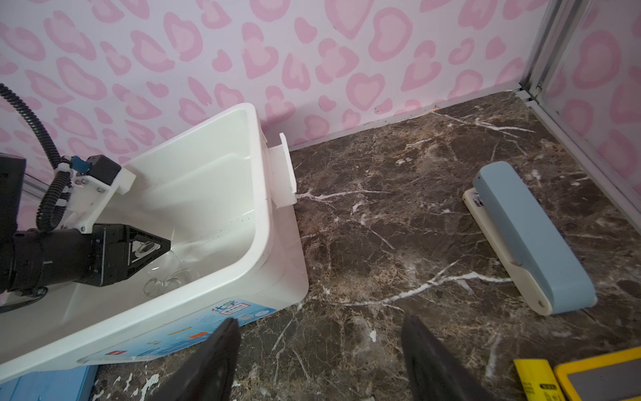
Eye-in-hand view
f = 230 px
the blue stapler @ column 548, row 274 horizontal side vs hand	right
the white bin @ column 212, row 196 left-right relation to gripper	left
the blue stapler approach depth from fingertips	9.2 cm
